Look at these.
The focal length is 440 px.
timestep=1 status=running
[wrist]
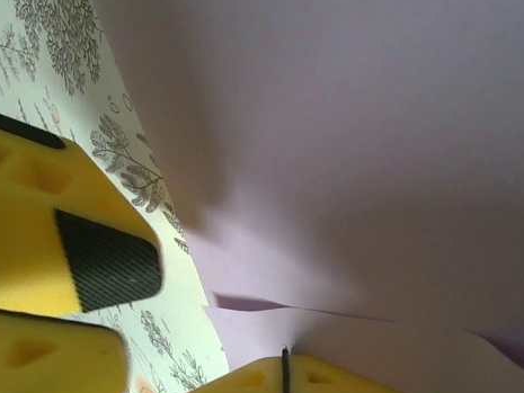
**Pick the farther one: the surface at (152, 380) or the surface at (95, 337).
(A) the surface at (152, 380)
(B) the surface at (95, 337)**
A

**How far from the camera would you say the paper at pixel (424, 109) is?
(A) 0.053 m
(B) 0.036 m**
A

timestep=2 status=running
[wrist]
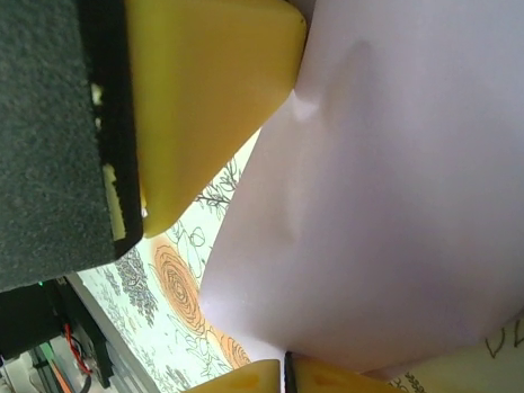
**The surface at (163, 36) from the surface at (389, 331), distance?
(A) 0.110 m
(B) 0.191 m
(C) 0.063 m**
C

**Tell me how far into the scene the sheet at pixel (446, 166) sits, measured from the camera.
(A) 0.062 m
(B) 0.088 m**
A

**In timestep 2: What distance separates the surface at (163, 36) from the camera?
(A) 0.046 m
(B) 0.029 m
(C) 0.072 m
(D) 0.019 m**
A

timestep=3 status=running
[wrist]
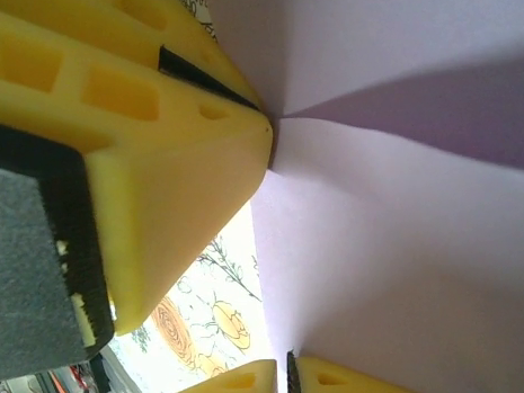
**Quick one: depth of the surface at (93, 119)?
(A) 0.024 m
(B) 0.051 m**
B

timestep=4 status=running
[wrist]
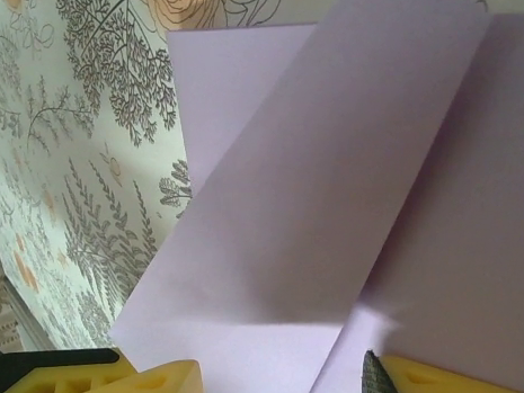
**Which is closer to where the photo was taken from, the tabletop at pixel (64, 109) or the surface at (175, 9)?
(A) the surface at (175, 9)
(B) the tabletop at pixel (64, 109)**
A

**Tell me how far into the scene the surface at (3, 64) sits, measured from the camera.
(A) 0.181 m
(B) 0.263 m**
B

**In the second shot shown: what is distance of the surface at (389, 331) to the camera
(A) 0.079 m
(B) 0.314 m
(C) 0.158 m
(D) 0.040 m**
A

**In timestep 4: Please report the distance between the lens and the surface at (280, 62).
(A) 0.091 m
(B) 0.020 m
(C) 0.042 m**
A

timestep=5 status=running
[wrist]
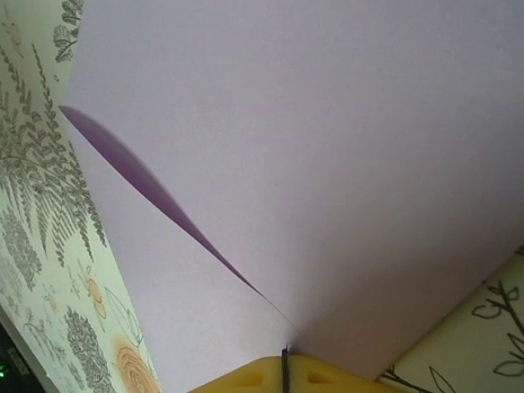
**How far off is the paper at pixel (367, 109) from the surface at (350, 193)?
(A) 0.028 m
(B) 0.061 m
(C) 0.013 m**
C

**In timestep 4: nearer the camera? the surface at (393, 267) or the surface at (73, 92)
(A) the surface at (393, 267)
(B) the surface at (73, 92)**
A

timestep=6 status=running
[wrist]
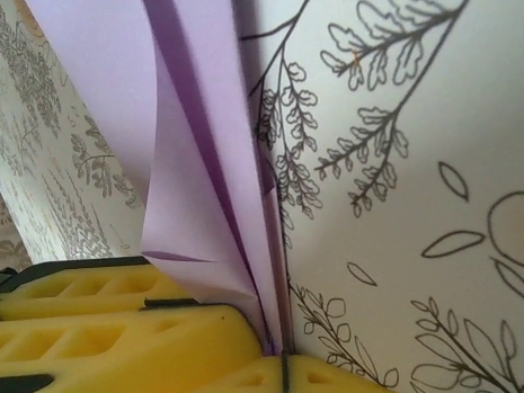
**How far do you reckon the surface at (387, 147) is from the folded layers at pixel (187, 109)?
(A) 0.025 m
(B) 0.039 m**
B

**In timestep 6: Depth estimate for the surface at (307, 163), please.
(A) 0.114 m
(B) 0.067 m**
B

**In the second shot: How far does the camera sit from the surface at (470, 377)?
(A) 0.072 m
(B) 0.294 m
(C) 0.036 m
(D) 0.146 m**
A

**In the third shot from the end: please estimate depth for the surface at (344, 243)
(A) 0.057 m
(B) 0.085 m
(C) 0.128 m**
B

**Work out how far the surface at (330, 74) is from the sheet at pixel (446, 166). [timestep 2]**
0.024 m

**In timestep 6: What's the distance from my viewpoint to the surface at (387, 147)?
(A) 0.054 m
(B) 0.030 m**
A

